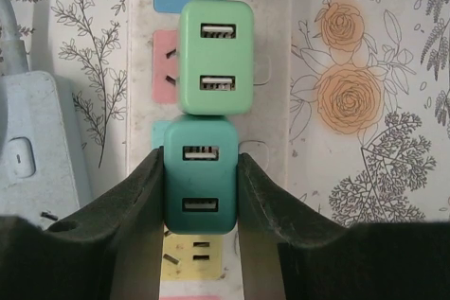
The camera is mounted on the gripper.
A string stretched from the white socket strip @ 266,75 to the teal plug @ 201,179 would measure 2.8 inches.
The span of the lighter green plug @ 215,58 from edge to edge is 1.0 inches.
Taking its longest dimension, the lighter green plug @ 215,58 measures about 1.6 inches.
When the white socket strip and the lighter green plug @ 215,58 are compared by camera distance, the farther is the white socket strip.
